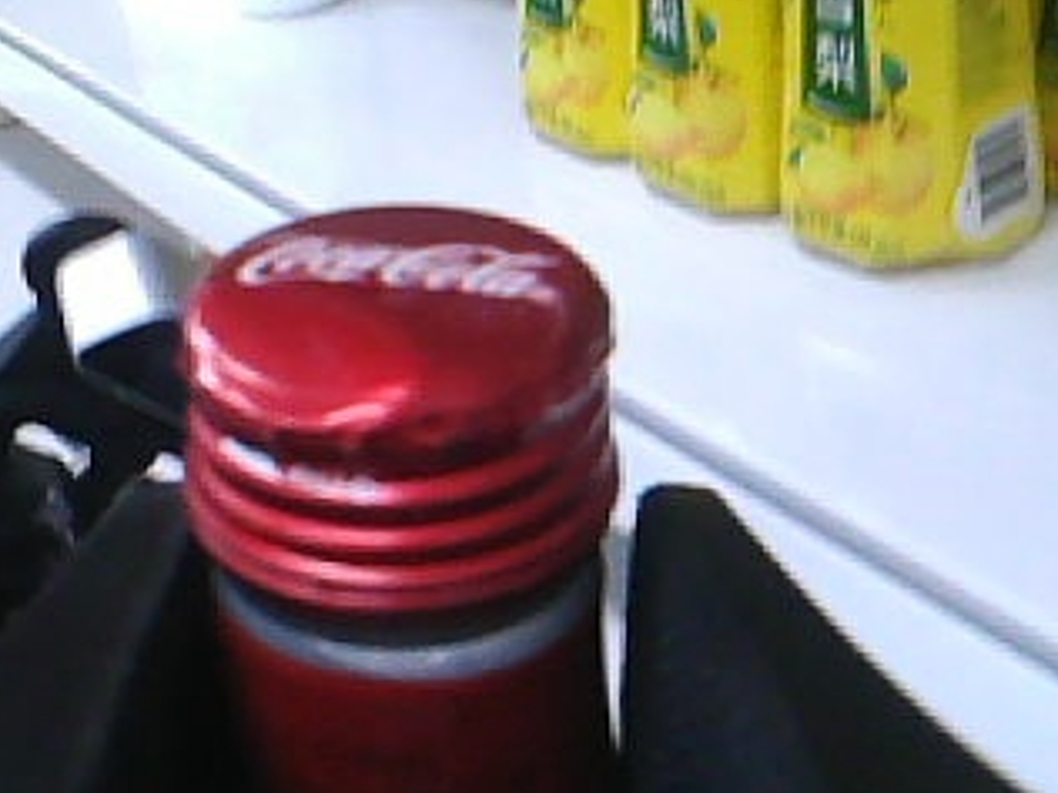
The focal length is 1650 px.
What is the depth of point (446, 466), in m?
0.088
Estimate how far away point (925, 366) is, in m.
0.406
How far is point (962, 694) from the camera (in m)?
0.329
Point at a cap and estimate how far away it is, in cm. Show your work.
Location: (403, 443)
Endpoints: (193, 416), (608, 406)
Size in the image = sqrt((608 - 193)**2 + (416 - 406)**2) = 415 px
Real size ~ 2.4 cm
Distance from the camera = focal length * real size / size in the image = 1650 * 2.4 / 415 = 9.5 cm
